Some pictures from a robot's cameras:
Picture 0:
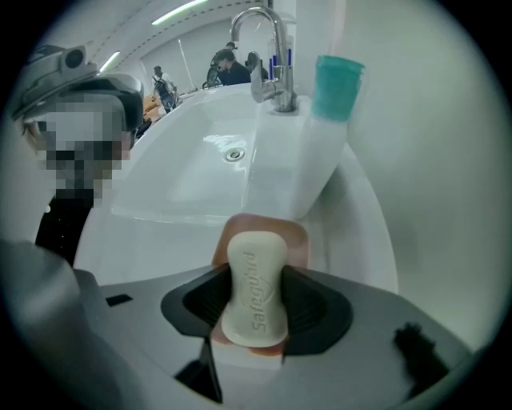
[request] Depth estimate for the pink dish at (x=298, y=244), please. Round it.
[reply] 4 inches.
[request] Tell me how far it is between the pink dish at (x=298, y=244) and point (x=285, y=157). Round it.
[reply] 4 inches.
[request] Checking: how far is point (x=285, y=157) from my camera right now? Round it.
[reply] 6 inches.
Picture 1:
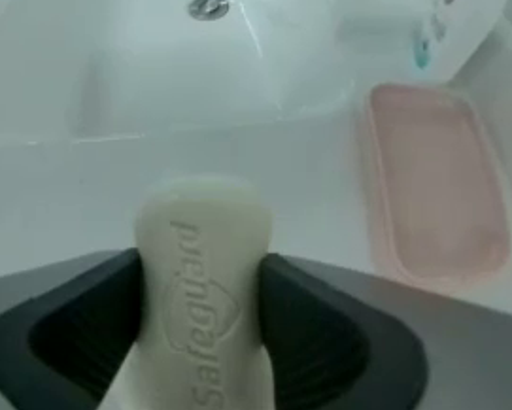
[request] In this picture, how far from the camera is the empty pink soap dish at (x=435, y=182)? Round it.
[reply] 6 inches.
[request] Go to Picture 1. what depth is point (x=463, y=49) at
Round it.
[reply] 6 inches.
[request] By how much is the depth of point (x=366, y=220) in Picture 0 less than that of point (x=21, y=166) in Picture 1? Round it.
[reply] 3 inches.
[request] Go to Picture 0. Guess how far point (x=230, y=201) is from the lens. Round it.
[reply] 12 inches.
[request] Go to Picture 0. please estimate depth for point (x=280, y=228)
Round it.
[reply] 4 inches.
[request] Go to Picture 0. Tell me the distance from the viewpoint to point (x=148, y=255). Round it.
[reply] 4 inches.
